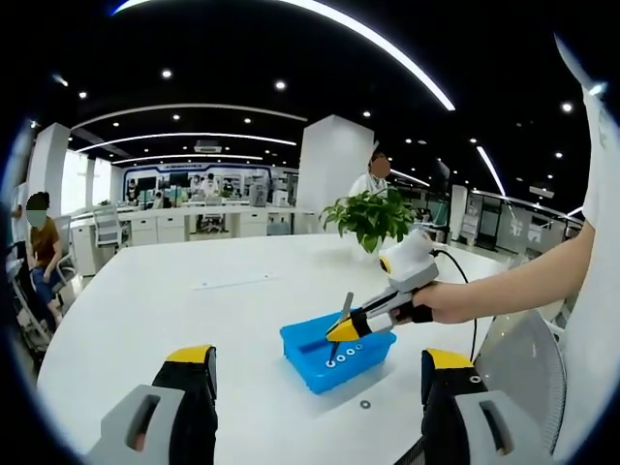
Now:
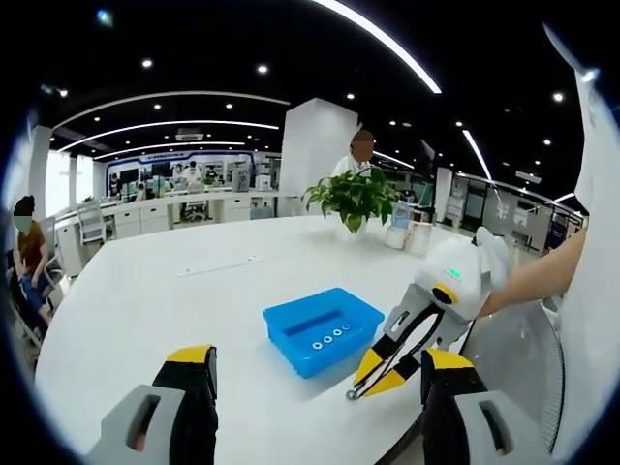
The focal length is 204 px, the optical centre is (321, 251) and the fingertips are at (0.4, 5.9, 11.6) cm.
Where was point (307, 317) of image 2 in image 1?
[322, 336]
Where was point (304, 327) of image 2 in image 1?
[319, 346]
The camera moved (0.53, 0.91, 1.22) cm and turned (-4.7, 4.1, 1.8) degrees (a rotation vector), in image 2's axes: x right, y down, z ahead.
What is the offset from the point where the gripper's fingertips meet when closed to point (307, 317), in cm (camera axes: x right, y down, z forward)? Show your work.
Match in image 1: (322, 336)
Lens distortion: small
Corrected for the turn = (322, 336) rotated by (4.7, -4.1, -1.8) degrees = (310, 317)
Disparity in x = 310 − 307 = 3 px, too small to triangulate
Depth by eye ≈ 36.1 cm
Right of the camera ≈ -2.5 cm
Down from the camera ≈ 12.2 cm
Offset = (right, down, depth) − fingertips = (-2.5, 12.2, 36.1) − (0.4, 5.9, 11.6) = (-2.9, 6.3, 24.5) cm
Between the fingers? no
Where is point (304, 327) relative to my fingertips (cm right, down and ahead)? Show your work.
Match in image 1: (319, 346)
Lens distortion: small
Corrected for the turn = (319, 346) rotated by (4.7, -4.1, -1.8) degrees = (307, 327)
Disparity in x = 307 − 304 = 3 px, too small to triangulate
Depth by eye ≈ 34.6 cm
Right of the camera ≈ -3.0 cm
Down from the camera ≈ 13.7 cm
Offset = (right, down, depth) − fingertips = (-3.0, 13.7, 34.6) − (0.4, 5.9, 11.6) = (-3.4, 7.8, 23.0) cm
Between the fingers? no
